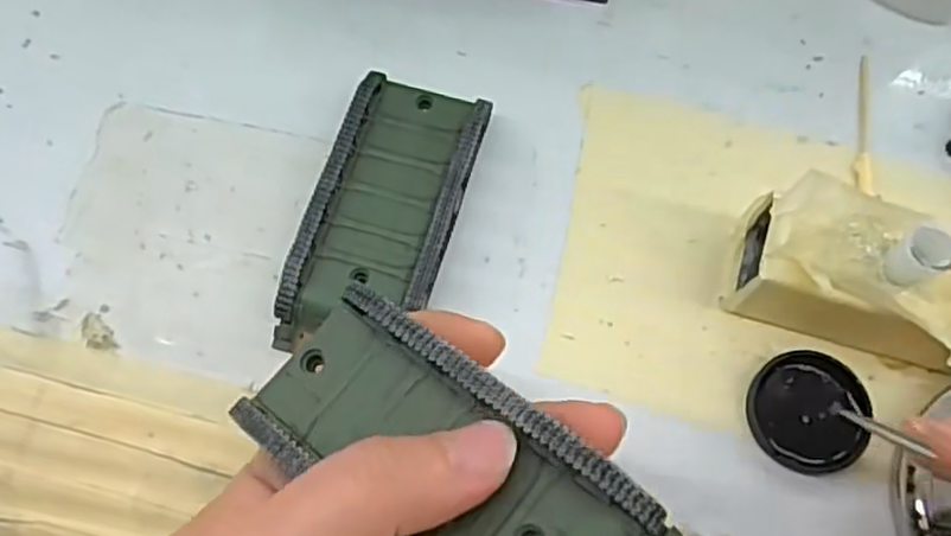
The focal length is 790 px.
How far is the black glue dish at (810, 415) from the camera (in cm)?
24.1
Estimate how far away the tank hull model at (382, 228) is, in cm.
25.3
